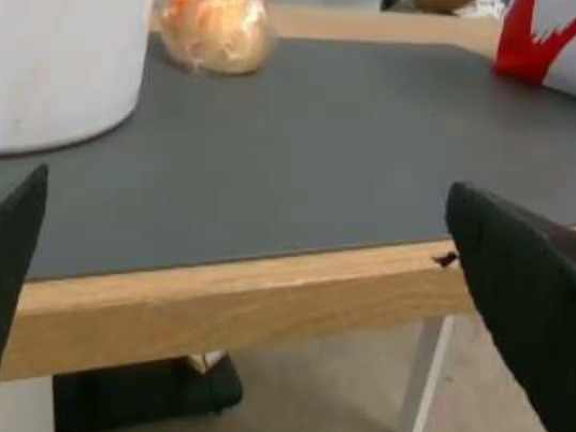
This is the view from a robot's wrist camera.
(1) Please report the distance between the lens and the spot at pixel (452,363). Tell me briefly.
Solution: About 168.6 centimetres.
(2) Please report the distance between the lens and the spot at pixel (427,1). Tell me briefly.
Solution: About 213.4 centimetres.
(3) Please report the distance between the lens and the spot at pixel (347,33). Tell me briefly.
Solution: About 70.3 centimetres.
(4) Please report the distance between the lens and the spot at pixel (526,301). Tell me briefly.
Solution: About 10.8 centimetres.
